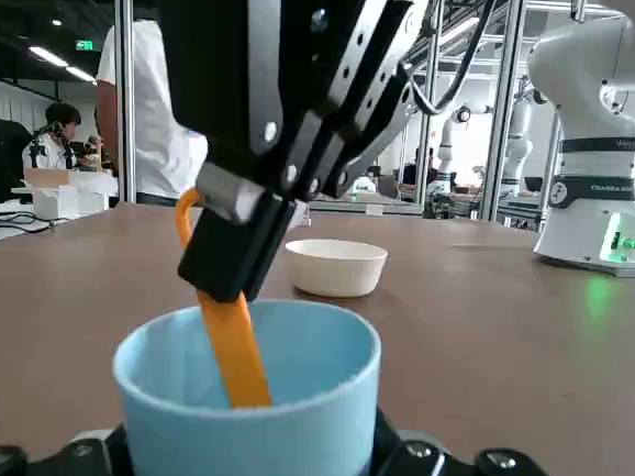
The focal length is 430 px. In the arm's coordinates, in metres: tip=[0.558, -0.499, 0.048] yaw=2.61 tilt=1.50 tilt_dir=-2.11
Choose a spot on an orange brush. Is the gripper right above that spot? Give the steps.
Orange brush: at (232, 346)
Spot straight below the gripper: (264, 398)
Offset right in the picture ~ -0.011 m
Offset up in the picture ~ -0.013 m (measured in the arm's xy plane; from this camera angle, the point appears above the landing spot)
Picture right, in the arm's axes = (cos(yaw), sin(yaw)) = (cos(2.61), sin(2.61)) = (-0.862, 0.507)
Picture up, in the arm's axes = (-sin(yaw), cos(yaw)) = (-0.507, -0.862)
Move = offset right * picture right + offset up * picture up = -0.011 * (-0.862, 0.507) + (-0.013) * (-0.507, -0.862) = (0.016, 0.006) m
Target = tip + move = (0.558, -0.499) + (0.016, 0.006) = (0.574, -0.493) m
Distance to move = sqrt(0.016**2 + 0.006**2) = 0.017 m
Lined up (within 0.02 m)? 0.017 < 0.02, so yes
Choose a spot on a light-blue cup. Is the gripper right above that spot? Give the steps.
Light-blue cup: at (252, 429)
Spot straight below the gripper: (264, 398)
Offset right in the picture ~ 0.001 m
Offset up in the picture ~ -0.065 m
Picture right, in the arm's axes = (cos(yaw), sin(yaw)) = (cos(2.61), sin(2.61)) = (-0.862, 0.507)
Picture up, in the arm's axes = (-sin(yaw), cos(yaw)) = (-0.507, -0.862)
Move = offset right * picture right + offset up * picture up = 0.001 * (-0.862, 0.507) + (-0.065) * (-0.507, -0.862) = (0.032, 0.057) m
Target = tip + move = (0.558, -0.499) + (0.032, 0.057) = (0.590, -0.442) m
Distance to move = sqrt(0.032**2 + 0.057**2) = 0.065 m
Lined up (within 0.02 m)? 0.065 >= 0.02, so no
